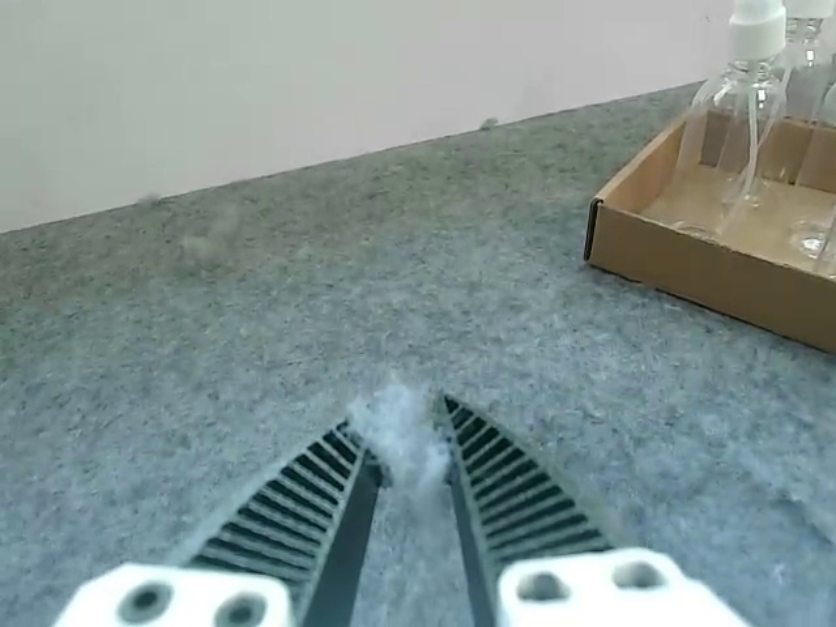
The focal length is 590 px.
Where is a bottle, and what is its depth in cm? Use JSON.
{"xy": [738, 105], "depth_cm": 27.6}
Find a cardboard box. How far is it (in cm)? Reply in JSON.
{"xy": [747, 274], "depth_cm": 27.3}
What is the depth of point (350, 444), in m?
0.115
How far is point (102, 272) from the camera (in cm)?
36.6
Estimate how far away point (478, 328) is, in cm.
30.0
